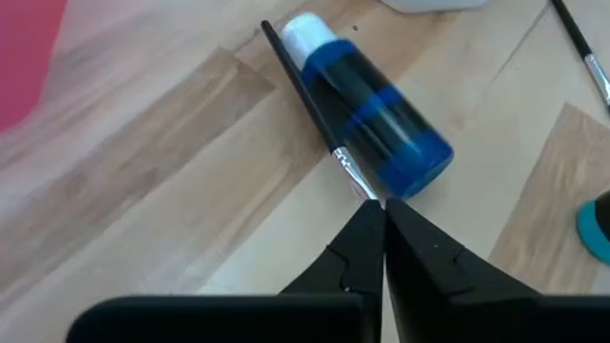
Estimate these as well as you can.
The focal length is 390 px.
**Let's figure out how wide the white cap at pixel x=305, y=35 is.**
~2.3cm

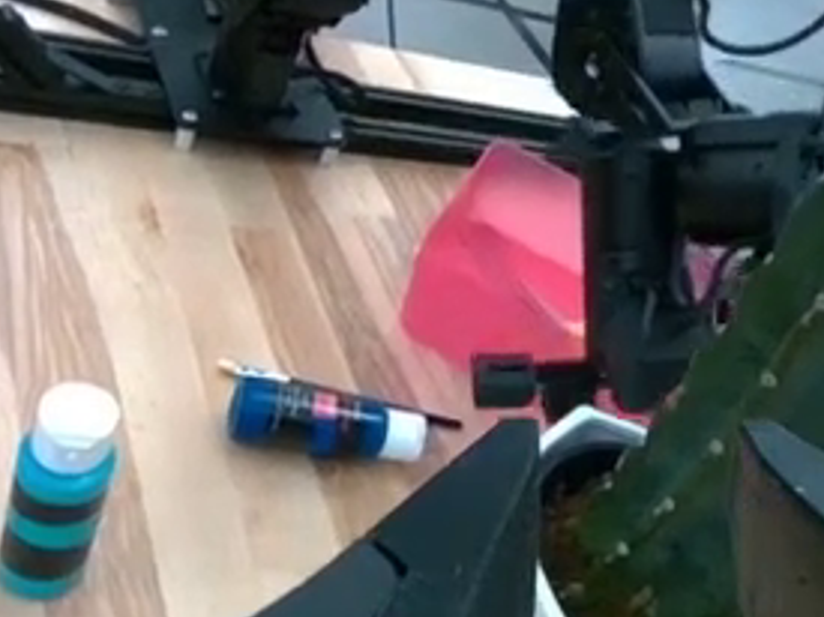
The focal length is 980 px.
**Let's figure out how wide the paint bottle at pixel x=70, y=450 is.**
~3.3cm

